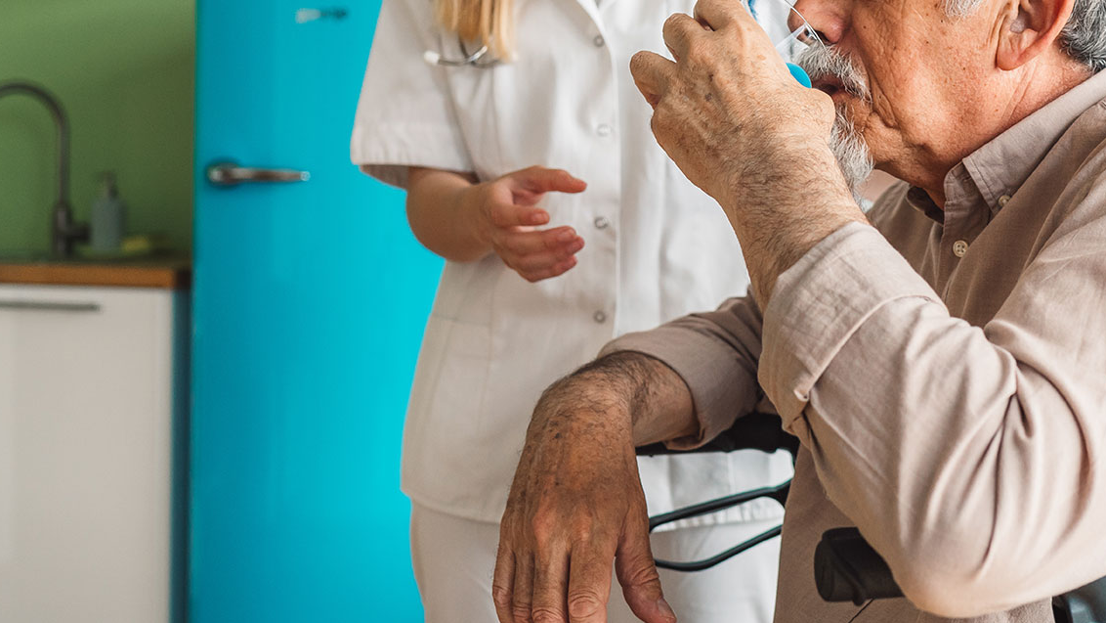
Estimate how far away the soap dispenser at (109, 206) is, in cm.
328.9
